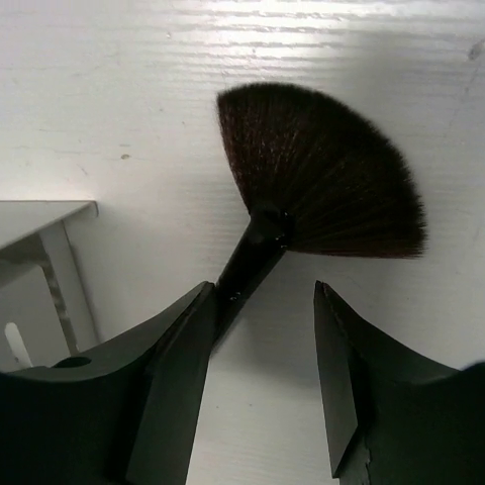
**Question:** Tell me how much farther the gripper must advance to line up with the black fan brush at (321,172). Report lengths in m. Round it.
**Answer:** 0.02 m

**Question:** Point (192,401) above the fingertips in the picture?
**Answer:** no

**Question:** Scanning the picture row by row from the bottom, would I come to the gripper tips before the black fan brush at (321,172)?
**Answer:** yes

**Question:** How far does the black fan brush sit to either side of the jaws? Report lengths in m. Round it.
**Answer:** 0.02 m to the right

